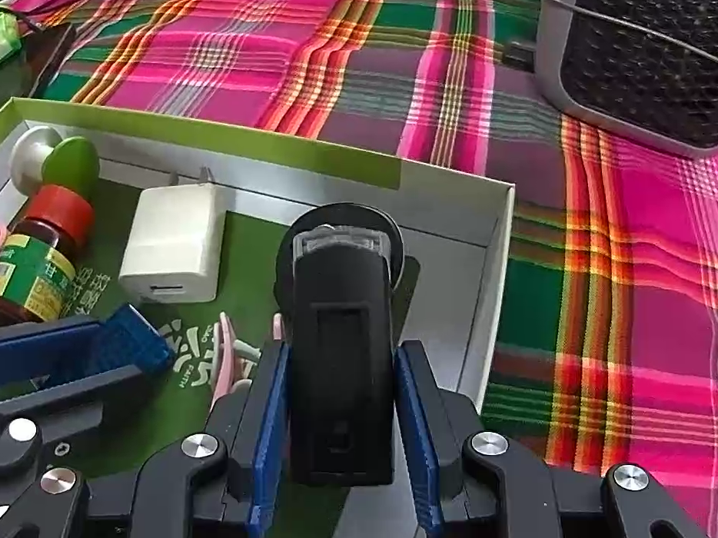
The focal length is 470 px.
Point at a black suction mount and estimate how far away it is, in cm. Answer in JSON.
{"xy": [342, 336], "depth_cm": 11.1}
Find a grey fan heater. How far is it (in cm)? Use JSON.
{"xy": [665, 5], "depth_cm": 14.2}
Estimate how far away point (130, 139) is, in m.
0.19
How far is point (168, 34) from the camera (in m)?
0.27
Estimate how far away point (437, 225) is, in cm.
16.8
